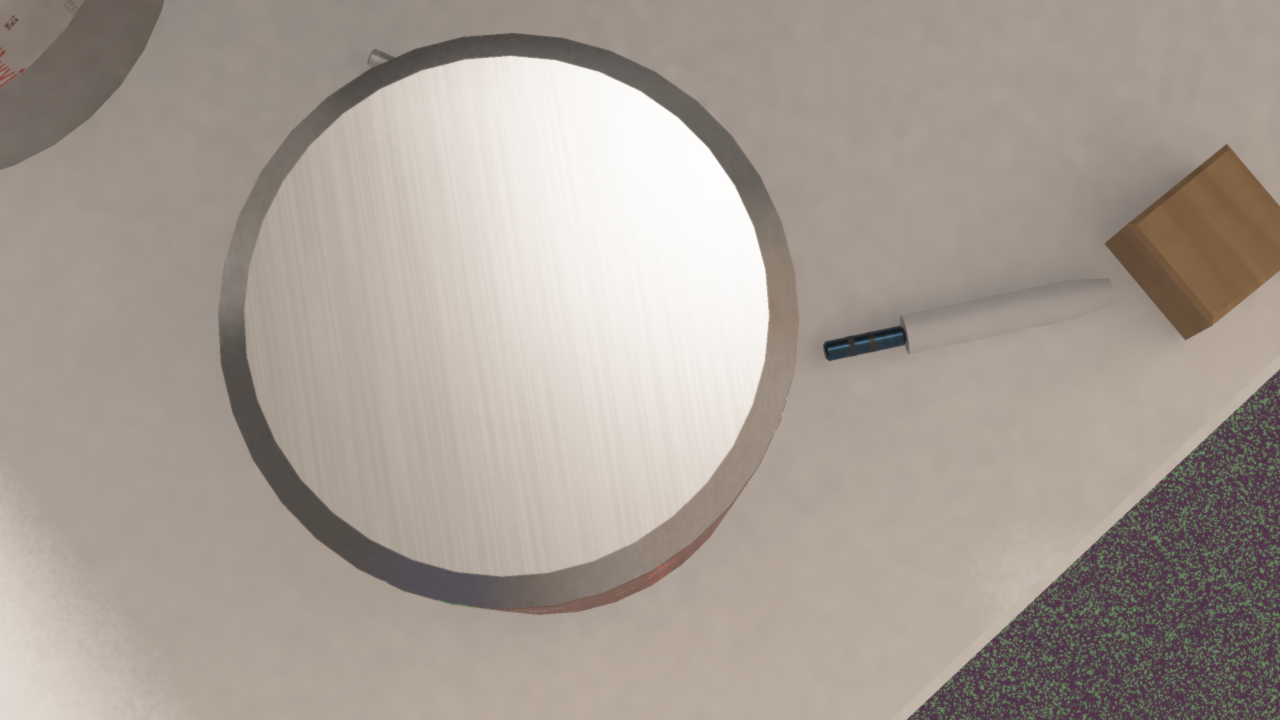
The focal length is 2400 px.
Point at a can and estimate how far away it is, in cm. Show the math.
Position in the image: (509, 323)
Edge pixels: (248, 197), (768, 445)
Span in pixels = √((768 − 248)² + (445 − 197)²) = 576 px
Actual span ≈ 7.3 cm
Distance = focal length × actual span ÷ span in pixels = 2400 × 7.3 ÷ 576 = 30.4 cm
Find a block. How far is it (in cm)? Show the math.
Position in the image: (1203, 243)
Edge pixels: (1146, 293), (1268, 194)
Span in pixels = √((1268 − 1146)² + (293 − 194)²) = 157 px
Actual span ≈ 2.7 cm
Distance = focal length × actual span ÷ span in pixels = 2400 × 2.7 ÷ 157 = 41.3 cm
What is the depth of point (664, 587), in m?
0.408
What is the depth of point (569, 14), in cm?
41.9
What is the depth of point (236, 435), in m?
0.411
